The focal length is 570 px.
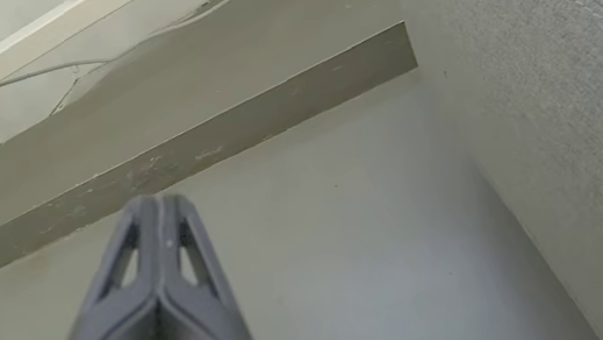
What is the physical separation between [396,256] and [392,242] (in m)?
0.018

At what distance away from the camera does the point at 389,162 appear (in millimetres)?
698

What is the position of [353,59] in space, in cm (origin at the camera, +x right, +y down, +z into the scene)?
(6.2, -13.8, 75.9)

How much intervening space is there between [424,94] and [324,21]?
0.553ft

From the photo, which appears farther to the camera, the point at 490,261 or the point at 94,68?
the point at 94,68

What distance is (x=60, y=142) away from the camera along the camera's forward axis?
88.9 cm

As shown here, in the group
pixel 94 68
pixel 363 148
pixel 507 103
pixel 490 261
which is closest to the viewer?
pixel 507 103

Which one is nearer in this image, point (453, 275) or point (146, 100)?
point (453, 275)

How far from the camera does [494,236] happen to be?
0.592 metres

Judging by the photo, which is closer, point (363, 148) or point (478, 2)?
point (478, 2)

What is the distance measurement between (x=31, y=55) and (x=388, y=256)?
55.7 cm

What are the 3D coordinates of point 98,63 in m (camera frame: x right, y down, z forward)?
(-0.370, -0.200, 1.012)

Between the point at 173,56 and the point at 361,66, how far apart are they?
32.1 centimetres

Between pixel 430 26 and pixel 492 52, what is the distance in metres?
0.103

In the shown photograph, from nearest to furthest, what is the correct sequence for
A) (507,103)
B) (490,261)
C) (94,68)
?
(507,103) → (490,261) → (94,68)

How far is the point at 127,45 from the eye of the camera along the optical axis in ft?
3.346

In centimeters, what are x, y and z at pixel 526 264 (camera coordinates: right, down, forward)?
(18.8, 8.2, 56.2)

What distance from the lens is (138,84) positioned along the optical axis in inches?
35.80

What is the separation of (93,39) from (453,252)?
0.716 metres

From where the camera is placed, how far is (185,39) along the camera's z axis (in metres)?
0.948

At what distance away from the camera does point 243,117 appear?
0.772 meters

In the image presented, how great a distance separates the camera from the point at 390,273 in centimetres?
60.2

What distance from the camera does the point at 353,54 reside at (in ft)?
2.468
